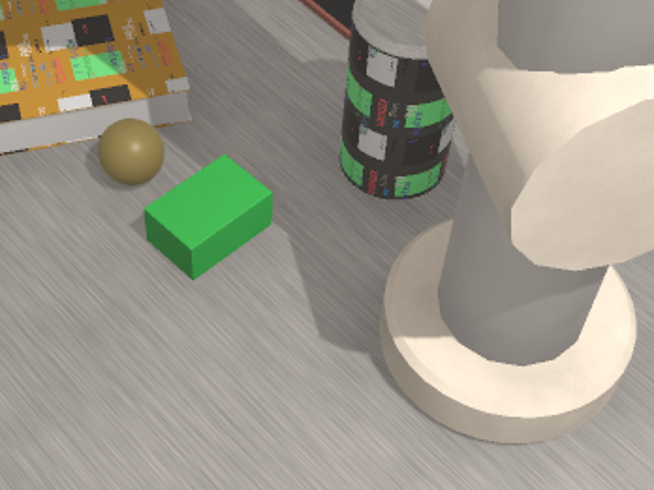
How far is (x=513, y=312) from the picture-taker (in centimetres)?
54.6

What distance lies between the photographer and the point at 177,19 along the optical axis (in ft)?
2.568

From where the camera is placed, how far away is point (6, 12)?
29.01 inches

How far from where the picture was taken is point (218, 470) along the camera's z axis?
57.2 centimetres

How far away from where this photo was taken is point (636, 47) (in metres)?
0.414

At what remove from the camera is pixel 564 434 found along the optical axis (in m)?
0.591

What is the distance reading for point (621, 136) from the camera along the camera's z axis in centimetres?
42.3

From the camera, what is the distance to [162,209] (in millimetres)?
639

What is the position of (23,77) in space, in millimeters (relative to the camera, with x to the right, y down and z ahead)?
(-187, -103, 700)

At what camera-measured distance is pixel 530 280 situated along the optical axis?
525 mm
